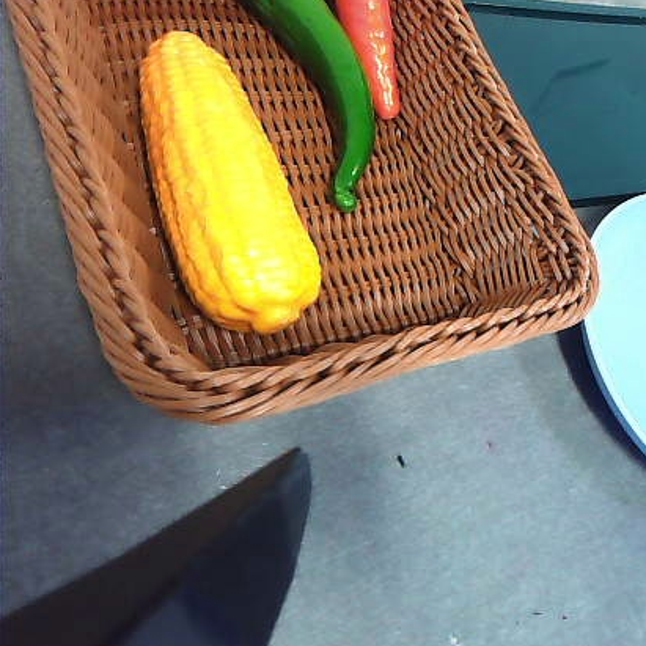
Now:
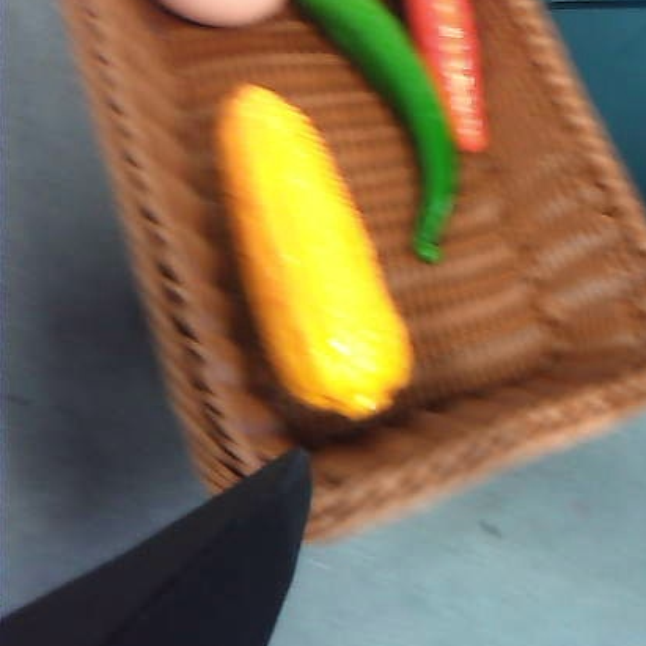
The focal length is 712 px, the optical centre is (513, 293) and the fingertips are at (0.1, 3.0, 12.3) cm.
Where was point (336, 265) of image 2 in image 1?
[255, 184]
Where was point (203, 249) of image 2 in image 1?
[121, 178]
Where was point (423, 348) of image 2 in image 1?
[343, 289]
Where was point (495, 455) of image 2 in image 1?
[404, 353]
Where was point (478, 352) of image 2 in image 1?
[395, 295]
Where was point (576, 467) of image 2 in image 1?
[487, 407]
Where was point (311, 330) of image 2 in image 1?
[226, 242]
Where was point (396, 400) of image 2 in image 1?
[314, 331]
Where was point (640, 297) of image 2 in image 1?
[544, 240]
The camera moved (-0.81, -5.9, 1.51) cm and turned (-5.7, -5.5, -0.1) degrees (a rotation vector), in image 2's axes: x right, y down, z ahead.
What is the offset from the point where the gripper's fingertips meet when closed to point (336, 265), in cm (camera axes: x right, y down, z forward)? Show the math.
In image 1: (255, 184)
Lens distortion: small
With the camera's turn undone = (255, 184) rotated by (5.7, 5.5, 0.1) degrees = (326, 114)
Parallax in y = 114 − 265 = -151 px
Pixels from centre = 114 − 293 = -179 px
Depth = (focal length × move down − pixels from centre × move ahead) / parallax = (712 × (-5.9) − (-179) × 1.51) / (-151) = (-4200.8 − (-270.29)) / (-151) = -3930.51 / (-151) = 26.0 cm
Right of the camera = (x − centre x) × depth / focal length = (336 − 513) × 26.0 / 712 = -6.5 cm
Down from the camera = (y − centre y) × depth / focal length = (265 − 293) × 26.0 / 712 = -1.0 cm
Offset = (right, down, depth) − fingertips = (-6.5, -1.0, 26.0) − (0.1, 3.0, 12.3) = (-6.6, -4.0, 13.7) cm
Between the fingers? no
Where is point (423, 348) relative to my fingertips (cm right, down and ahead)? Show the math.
In image 1: (343, 289)
Lens distortion: small
With the camera's turn undone = (343, 289) rotated by (5.7, 5.5, 0.1) degrees = (413, 218)
Parallax in y = 218 − 348 = -130 px
Pixels from centre = 218 − 293 = -75 px
Depth = (focal length × move down − pixels from centre × move ahead) / parallax = (712 × (-5.9) − (-75) × 1.51) / (-130) = (-4200.8 − (-113.25)) / (-130) = -4087.55 / (-130) = 31.4 cm
Right of the camera = (x − centre x) × depth / focal length = (423 − 513) × 31.4 / 712 = -4.0 cm
Down from the camera = (y − centre y) × depth / focal length = (348 − 293) × 31.4 / 712 = 2.4 cm
Offset = (right, down, depth) − fingertips = (-4.0, 2.4, 31.4) − (0.1, 3.0, 12.3) = (-4.1, -0.6, 19.1) cm
Between the fingers? no
